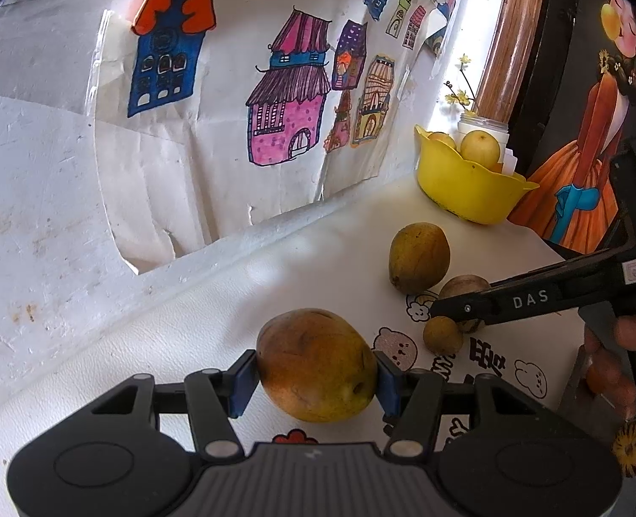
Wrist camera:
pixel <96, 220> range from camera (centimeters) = 12.4
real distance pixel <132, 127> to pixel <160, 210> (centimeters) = 4.3
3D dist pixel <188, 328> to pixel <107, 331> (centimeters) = 5.1
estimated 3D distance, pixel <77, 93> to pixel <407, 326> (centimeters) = 24.7
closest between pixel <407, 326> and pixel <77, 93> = pixel <77, 93>
